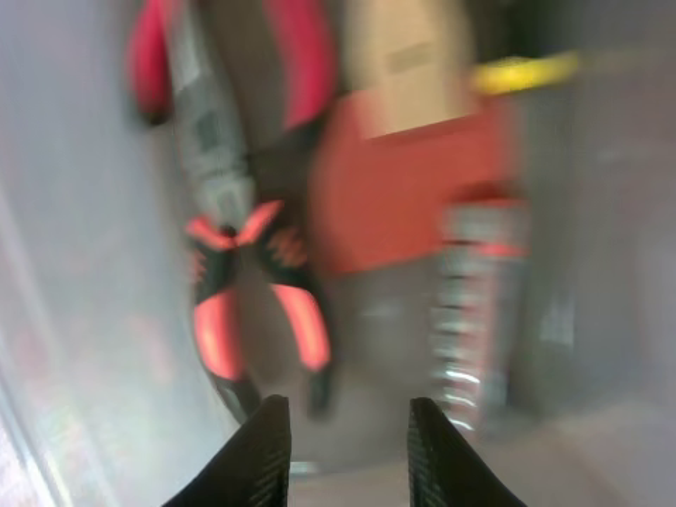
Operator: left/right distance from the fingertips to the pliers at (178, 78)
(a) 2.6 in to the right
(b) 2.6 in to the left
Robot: b
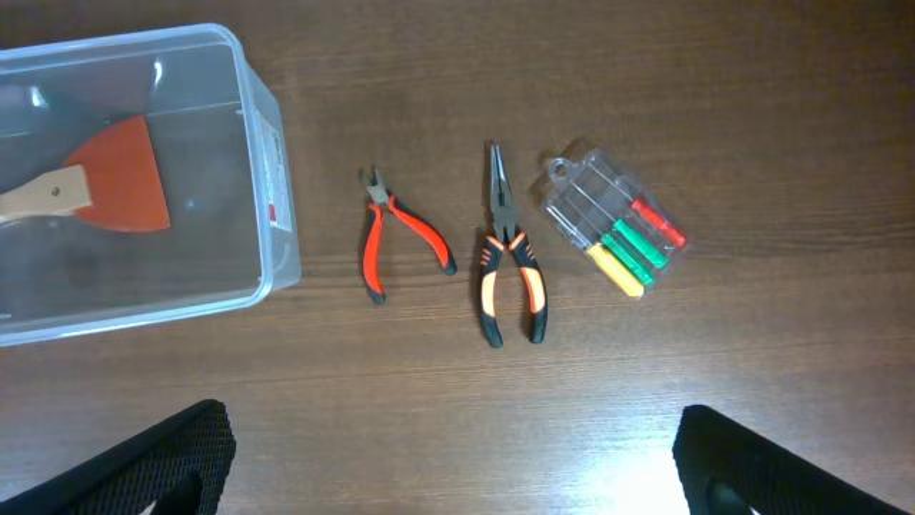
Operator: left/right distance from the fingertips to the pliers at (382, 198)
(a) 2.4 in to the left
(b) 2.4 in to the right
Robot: a
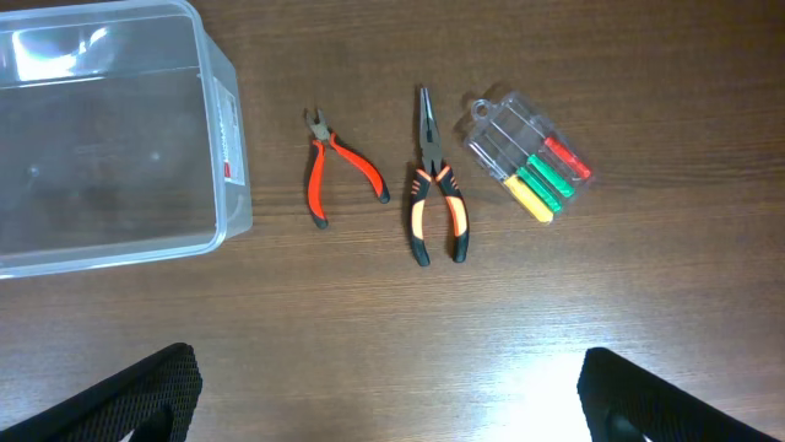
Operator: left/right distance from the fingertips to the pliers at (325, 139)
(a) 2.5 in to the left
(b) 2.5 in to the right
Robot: a
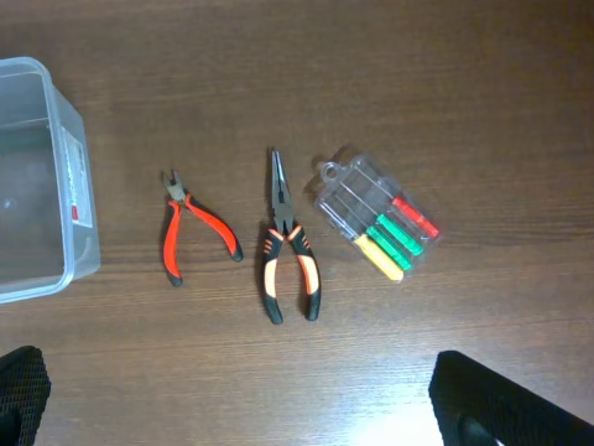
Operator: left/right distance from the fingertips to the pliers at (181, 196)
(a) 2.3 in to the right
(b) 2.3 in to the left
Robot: b
